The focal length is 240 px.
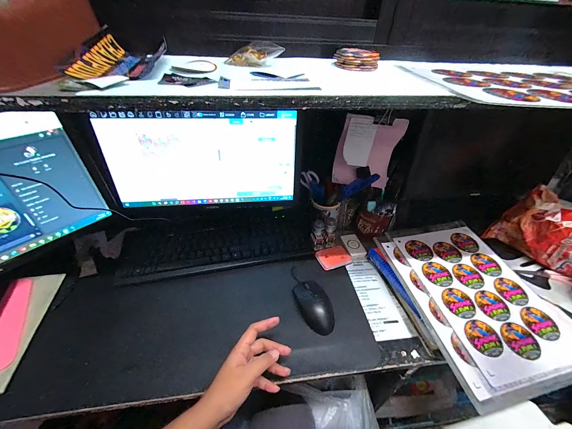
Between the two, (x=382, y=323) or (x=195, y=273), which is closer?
(x=382, y=323)

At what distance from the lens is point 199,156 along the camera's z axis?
1.805 ft

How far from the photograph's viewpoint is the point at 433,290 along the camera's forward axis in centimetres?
48.0

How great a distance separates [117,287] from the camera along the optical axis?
1.727ft

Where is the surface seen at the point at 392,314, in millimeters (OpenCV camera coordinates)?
(220, 206, 498)

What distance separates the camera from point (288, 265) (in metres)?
0.57

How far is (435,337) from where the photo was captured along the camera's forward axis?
419 millimetres

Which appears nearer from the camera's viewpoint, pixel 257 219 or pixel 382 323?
pixel 382 323

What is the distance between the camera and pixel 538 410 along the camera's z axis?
0.59 m

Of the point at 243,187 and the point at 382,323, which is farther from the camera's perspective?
the point at 243,187

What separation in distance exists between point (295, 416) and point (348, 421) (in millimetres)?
122

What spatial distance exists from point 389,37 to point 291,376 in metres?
0.63

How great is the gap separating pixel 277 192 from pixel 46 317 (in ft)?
1.75

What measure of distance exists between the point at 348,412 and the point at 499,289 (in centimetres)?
42.3

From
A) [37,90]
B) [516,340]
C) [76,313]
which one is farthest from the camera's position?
[76,313]

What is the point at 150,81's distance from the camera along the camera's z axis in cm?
29.1

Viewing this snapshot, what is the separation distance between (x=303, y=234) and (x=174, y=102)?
17.01 inches

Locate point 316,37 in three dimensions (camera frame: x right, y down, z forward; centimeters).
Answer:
(6.2, -36.0, 49.0)

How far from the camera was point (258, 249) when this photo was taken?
23.39 inches

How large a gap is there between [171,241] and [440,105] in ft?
1.90

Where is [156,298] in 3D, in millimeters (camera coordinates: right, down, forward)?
(-289, 189, 541)

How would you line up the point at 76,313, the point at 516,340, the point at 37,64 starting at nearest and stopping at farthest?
the point at 37,64 → the point at 516,340 → the point at 76,313

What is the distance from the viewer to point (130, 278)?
21.18 inches
